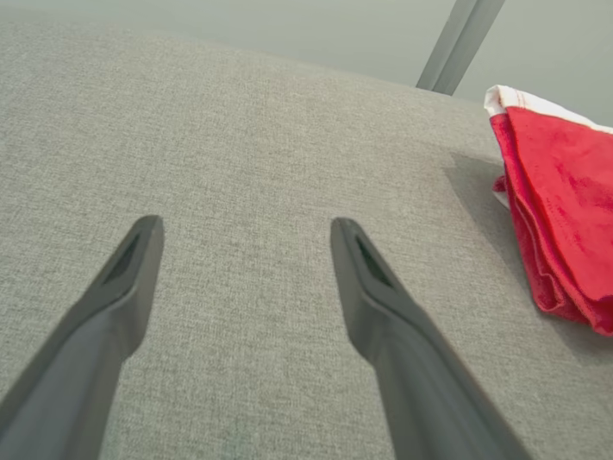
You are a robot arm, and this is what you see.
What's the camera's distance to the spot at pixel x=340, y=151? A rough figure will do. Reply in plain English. 12 inches, roughly.
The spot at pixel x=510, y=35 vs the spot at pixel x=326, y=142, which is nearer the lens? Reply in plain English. Should be the spot at pixel x=326, y=142.
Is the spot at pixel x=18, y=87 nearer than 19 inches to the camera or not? yes
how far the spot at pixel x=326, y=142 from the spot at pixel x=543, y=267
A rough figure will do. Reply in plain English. About 6 inches, straight-line.
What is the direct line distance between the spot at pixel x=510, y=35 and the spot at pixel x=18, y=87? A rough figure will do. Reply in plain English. About 30 inches, straight-line.
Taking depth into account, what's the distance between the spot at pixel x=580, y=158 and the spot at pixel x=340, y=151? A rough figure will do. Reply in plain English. approx 6 inches
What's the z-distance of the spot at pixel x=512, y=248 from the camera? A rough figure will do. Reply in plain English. About 11 inches.
